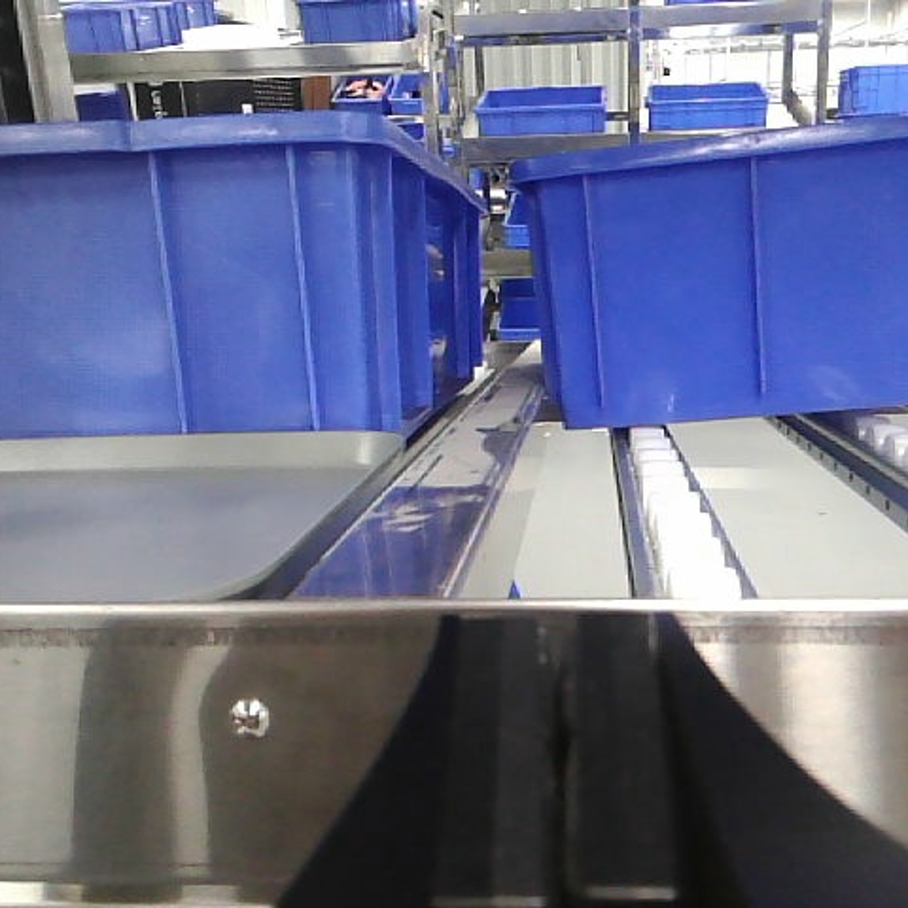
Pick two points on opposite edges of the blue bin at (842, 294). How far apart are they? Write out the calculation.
Real size ≈ 17.0 cm
Endpoints: (831, 126), (851, 407)
Apparent size = √((851 − 831)² + (407 − 126)²) = 282 px
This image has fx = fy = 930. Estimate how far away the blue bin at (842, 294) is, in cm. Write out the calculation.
Distance from the camera = focal length × real size / apparent size = 930 × 17.0 / 282 = 56.1 cm
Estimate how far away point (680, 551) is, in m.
0.325
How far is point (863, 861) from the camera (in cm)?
7.1
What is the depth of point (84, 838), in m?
0.204
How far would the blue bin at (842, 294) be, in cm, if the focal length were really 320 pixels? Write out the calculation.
Distance from the camera = focal length × real size / apparent size = 320 × 17.0 / 282 = 19.3 cm
